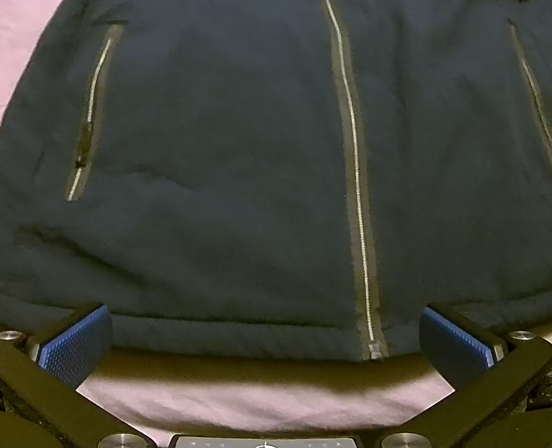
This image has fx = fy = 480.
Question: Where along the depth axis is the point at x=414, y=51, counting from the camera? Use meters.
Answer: 0.334 meters

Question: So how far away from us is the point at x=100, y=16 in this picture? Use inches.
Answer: 13.7 inches

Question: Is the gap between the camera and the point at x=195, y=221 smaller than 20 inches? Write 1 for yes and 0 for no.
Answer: 1

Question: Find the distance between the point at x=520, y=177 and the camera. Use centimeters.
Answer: 31.1 centimeters

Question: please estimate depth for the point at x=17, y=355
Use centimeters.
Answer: 8.3 centimeters

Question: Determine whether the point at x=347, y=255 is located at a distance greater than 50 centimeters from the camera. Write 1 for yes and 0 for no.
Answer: 0

